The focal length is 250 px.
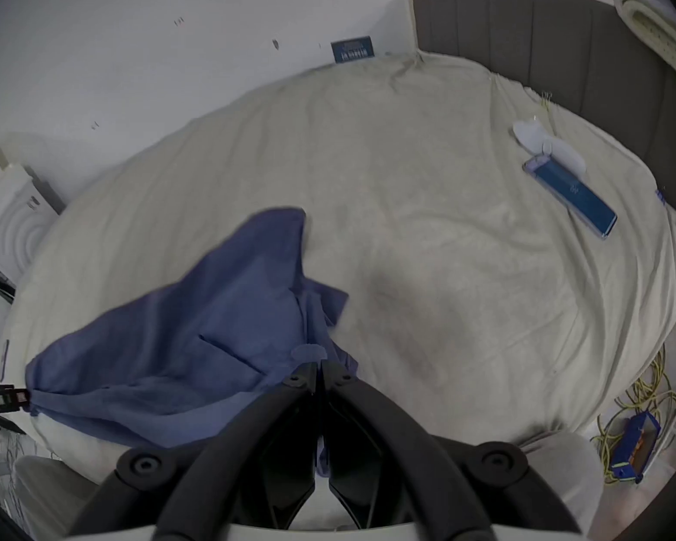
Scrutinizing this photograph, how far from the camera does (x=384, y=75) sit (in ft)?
1.777

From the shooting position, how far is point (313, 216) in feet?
0.918

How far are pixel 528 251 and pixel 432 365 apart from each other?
5.92 inches

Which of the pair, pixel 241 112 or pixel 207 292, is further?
pixel 241 112

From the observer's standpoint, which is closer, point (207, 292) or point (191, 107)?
point (207, 292)

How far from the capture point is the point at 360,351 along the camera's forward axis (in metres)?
0.191

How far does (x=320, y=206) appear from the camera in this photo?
28.7cm

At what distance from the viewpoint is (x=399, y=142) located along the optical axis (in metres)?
0.329

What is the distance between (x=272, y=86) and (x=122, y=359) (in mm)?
972

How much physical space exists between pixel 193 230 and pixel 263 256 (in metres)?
0.151

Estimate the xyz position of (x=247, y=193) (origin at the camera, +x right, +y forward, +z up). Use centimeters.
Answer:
(-13.1, 33.1, 11.2)

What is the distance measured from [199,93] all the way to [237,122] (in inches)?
21.50

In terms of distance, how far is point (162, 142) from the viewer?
2.439 feet

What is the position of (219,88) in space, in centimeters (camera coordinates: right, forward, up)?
(-50.5, 78.3, 78.1)

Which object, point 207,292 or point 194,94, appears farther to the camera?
point 194,94

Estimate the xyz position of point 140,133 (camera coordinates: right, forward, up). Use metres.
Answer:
(-0.948, 0.801, 0.655)

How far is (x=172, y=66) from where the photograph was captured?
629 mm

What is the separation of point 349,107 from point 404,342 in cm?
46.6

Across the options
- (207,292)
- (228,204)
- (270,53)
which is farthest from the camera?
(270,53)

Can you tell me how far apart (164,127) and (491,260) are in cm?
131.6

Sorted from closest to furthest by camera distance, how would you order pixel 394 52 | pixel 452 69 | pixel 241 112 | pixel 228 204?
1. pixel 228 204
2. pixel 452 69
3. pixel 241 112
4. pixel 394 52

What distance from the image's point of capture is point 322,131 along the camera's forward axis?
0.392 metres

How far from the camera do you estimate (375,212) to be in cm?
26.5
